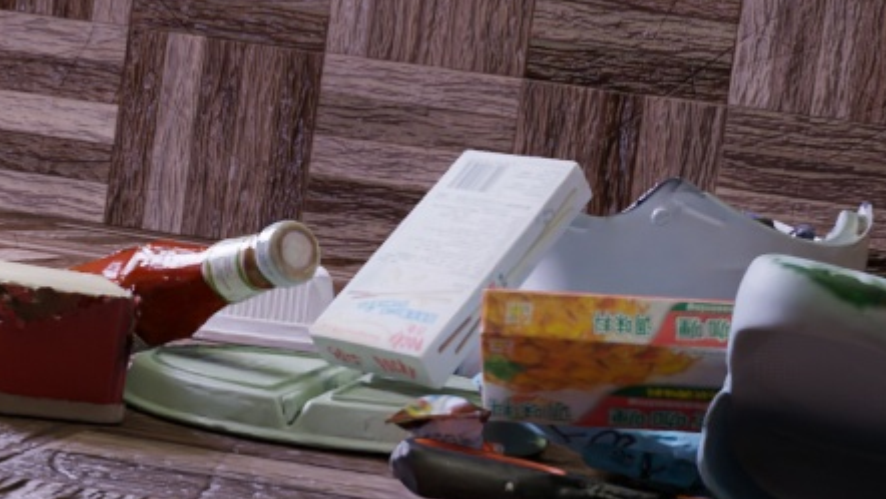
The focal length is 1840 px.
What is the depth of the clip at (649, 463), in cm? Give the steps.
Edges: (581, 456), (698, 460)
Physical size ≈ 5.1 cm
Size in pixels = √((698 - 581)² + (460 - 456)²) = 117 px
Distance = focal length × physical size / size in pixels = 1840 × 5.1 / 117 = 80.2 cm
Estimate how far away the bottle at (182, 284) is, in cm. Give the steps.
Edges: (74, 270), (320, 257)
Physical size ≈ 13.6 cm
Size in pixels = √((320 - 74)² + (270 - 257)²) = 246 px
Distance = focal length × physical size / size in pixels = 1840 × 13.6 / 246 = 101.7 cm
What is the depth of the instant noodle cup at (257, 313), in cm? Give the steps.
Edges: (193, 337), (333, 281)
Physical size ≈ 11.5 cm
Size in pixels = √((333 - 193)² + (337 - 281)²) = 151 px
Distance = focal length × physical size / size in pixels = 1840 × 11.5 / 151 = 140.1 cm
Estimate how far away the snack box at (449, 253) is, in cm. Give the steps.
Edges: (564, 159), (377, 379)
Physical size ≈ 15.7 cm
Size in pixels = √((564 - 377)² + (379 - 159)²) = 289 px
Distance = focal length × physical size / size in pixels = 1840 × 15.7 / 289 = 100.0 cm
